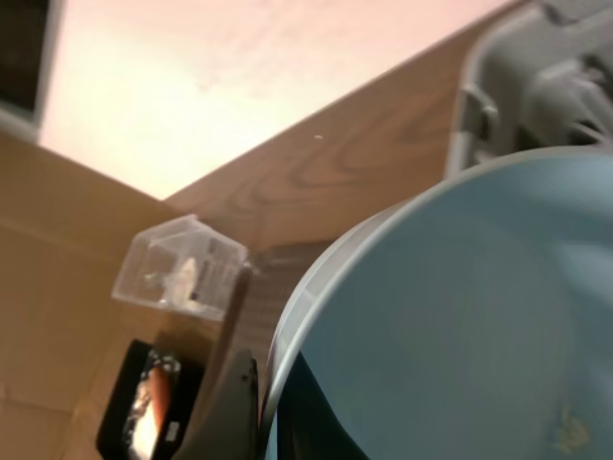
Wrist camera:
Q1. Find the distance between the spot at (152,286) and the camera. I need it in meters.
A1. 0.791

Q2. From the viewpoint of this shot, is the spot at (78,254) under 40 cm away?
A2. Nope

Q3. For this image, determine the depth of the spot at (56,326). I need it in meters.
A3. 0.991

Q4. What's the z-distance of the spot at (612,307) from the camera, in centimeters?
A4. 13.4

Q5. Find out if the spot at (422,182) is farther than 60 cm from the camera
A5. Nope

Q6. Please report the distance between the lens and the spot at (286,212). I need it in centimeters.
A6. 55.8

